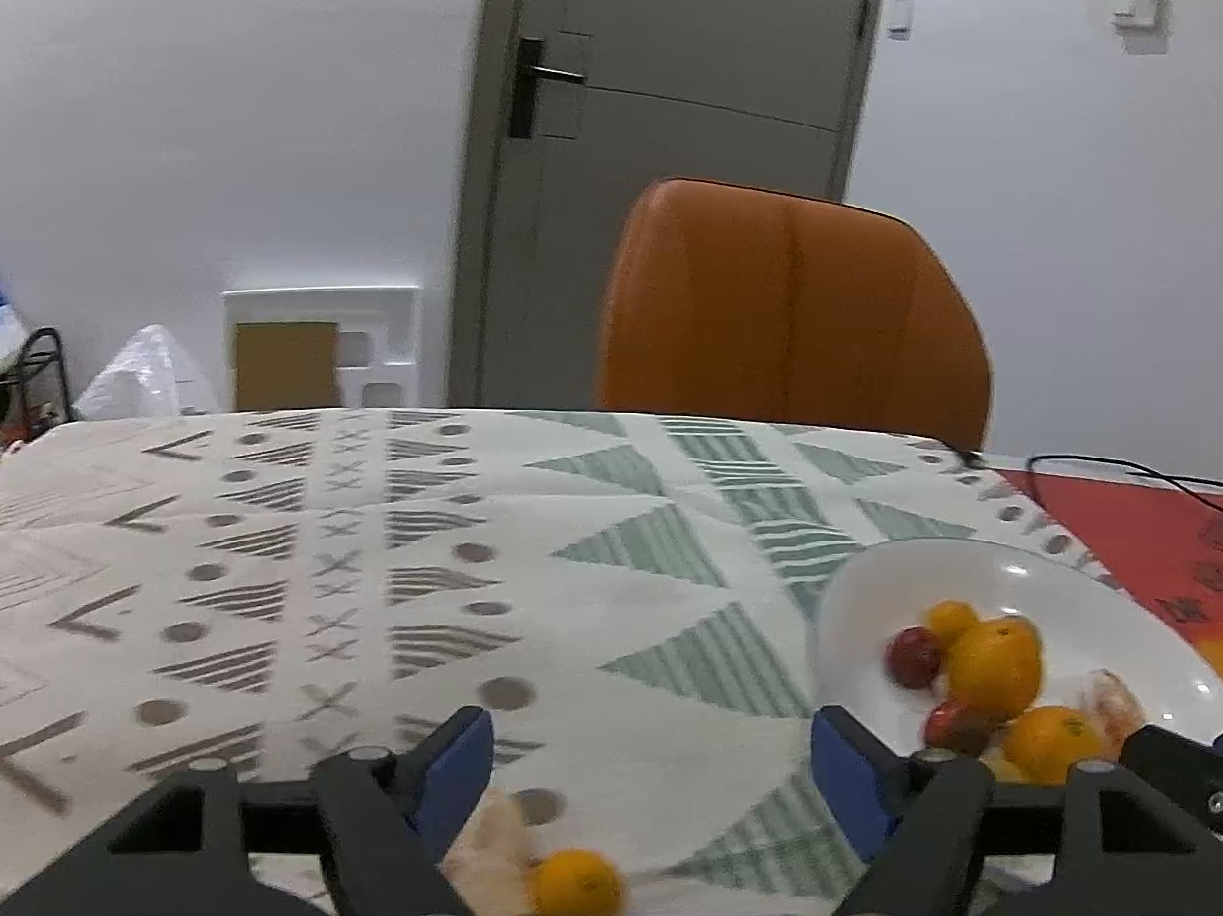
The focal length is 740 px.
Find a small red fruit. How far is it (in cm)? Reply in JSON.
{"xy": [912, 659], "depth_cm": 28.0}
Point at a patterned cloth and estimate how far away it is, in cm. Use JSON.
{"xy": [275, 592], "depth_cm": 28.1}
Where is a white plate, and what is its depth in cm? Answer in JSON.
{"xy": [1088, 624], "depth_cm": 30.9}
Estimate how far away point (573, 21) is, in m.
1.260
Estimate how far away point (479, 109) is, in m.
1.322
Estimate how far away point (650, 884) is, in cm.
20.0
